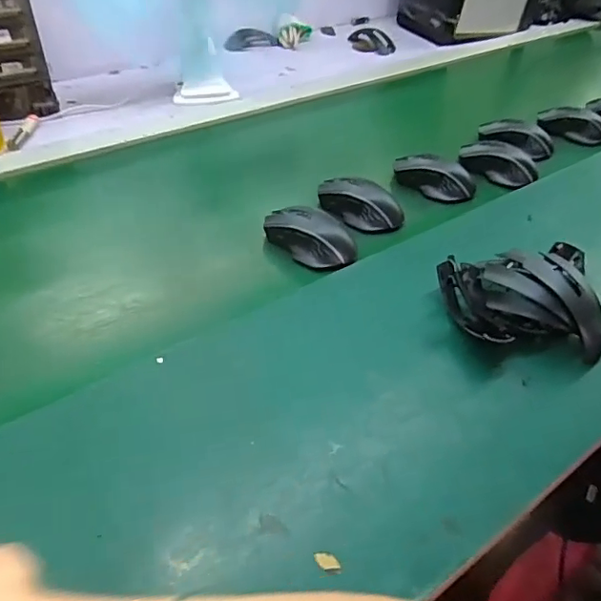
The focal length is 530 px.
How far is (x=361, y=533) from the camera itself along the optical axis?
0.395 metres

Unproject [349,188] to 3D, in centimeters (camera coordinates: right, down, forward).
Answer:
(6.4, -14.6, 69.0)

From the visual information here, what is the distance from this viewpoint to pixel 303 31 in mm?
1161

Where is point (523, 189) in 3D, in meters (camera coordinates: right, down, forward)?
(0.327, -0.163, 0.775)

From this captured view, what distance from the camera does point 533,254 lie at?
1.831 ft

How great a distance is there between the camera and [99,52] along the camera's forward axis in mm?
958

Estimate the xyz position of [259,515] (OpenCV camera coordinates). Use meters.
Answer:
(-0.031, 0.163, 0.403)

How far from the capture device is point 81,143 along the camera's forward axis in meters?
0.802

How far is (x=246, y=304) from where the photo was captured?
23.32 inches

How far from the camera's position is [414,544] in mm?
391

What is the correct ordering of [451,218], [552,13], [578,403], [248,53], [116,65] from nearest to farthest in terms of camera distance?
[578,403]
[451,218]
[116,65]
[248,53]
[552,13]

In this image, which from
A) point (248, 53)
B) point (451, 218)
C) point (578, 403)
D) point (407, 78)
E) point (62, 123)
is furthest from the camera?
point (407, 78)

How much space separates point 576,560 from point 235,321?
524mm

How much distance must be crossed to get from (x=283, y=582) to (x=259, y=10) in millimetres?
1103

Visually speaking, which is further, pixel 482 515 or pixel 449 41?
pixel 449 41

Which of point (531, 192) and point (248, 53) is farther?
point (248, 53)

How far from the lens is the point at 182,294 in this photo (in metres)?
0.613

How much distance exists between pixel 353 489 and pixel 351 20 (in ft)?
3.937

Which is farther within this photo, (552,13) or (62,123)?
(552,13)

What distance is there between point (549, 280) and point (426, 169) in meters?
0.269

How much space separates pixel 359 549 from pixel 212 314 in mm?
286

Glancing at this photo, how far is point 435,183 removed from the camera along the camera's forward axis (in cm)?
73.8

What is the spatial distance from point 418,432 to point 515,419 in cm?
9.6
